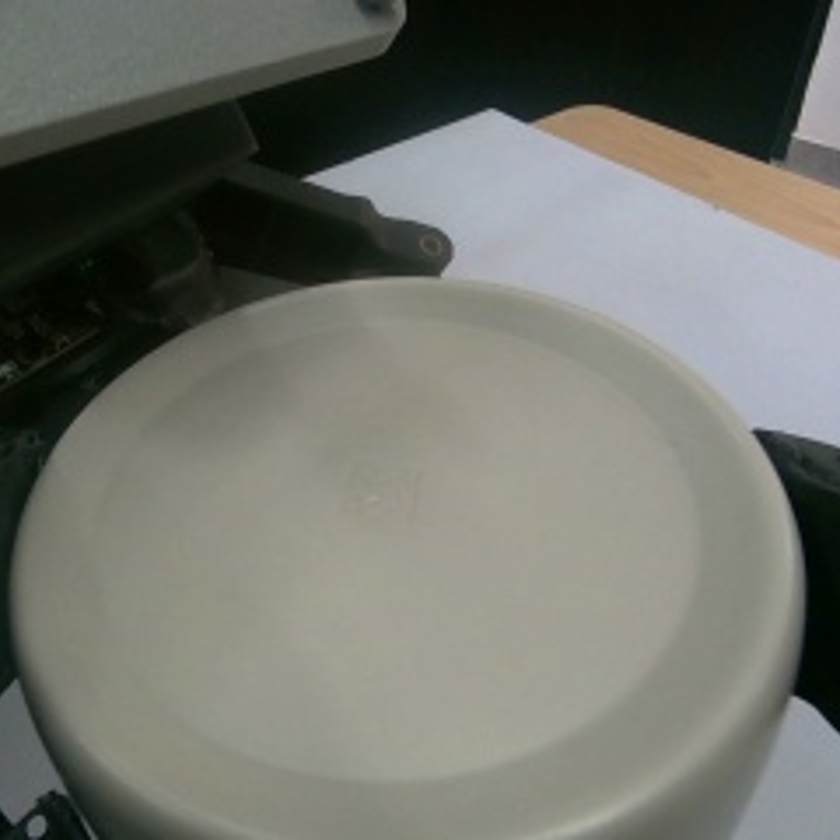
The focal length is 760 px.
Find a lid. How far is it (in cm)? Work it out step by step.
Pixel: (407, 586)
Edge pixels: (15, 560), (796, 560)
Size in pixels = 796 - 15 = 781 px
True size ~ 7.1 cm
Depth = focal length * true size / size in pixels = 760 * 7.1 / 781 = 6.9 cm
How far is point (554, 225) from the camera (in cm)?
43.7
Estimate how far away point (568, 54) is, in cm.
108.8
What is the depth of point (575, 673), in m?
0.061
